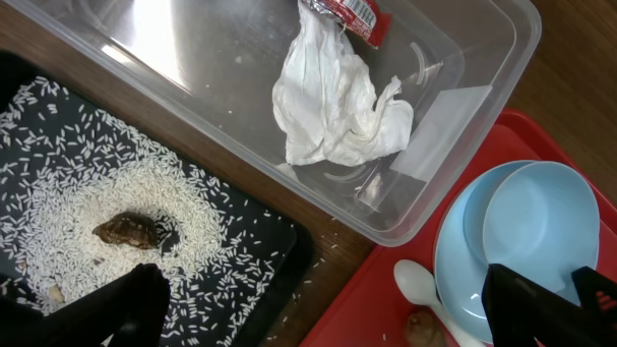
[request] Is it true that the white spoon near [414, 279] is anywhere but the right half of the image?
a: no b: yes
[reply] a
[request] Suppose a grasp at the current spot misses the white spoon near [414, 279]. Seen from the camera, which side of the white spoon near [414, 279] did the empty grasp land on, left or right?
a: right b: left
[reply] b
